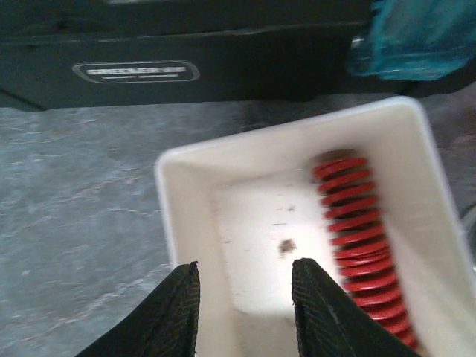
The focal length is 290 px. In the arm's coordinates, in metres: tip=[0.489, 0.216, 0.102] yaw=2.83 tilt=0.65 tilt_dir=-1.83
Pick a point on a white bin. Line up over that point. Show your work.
White bin: pixel (239, 196)
Where the gripper would land: (246, 255)
Gap right in the image ≈ -0.004 m
Gap up in the image ≈ 0.036 m
Image right, in the arm's axes = (cos(yaw), sin(yaw)) = (cos(2.83), sin(2.83)) = (-0.952, 0.307)
Image up, in the arm's axes = (-sin(yaw), cos(yaw)) = (-0.307, -0.952)
Move = gap right × image right + gap up × image up = -0.004 × (-0.952, 0.307) + 0.036 × (-0.307, -0.952) = (-0.007, -0.035) m
New position = tip + move = (0.489, 0.216) + (-0.007, -0.035) = (0.482, 0.181) m
Distance to move = √((-0.007)² + (-0.035)²) = 0.036 m
Lined up already (within 0.02 m)? 0.036 ≥ 0.02, so no
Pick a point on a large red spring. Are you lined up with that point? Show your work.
Large red spring: pixel (362, 253)
Where the gripper would land: (246, 255)
Gap right in the image ≈ 0.060 m
Gap up in the image ≈ 0.003 m
Image right, in the arm's axes = (cos(yaw), sin(yaw)) = (cos(2.83), sin(2.83)) = (-0.952, 0.307)
Image up, in the arm's axes = (-sin(yaw), cos(yaw)) = (-0.307, -0.952)
Move = gap right × image right + gap up × image up = 0.060 × (-0.952, 0.307) + 0.003 × (-0.307, -0.952) = (-0.058, 0.016) m
New position = tip + move = (0.489, 0.216) + (-0.058, 0.016) = (0.431, 0.232) m
Distance to move = √((-0.058)² + 0.016²) = 0.060 m
Lined up (within 0.02 m)? 0.060 ≥ 0.02, so no
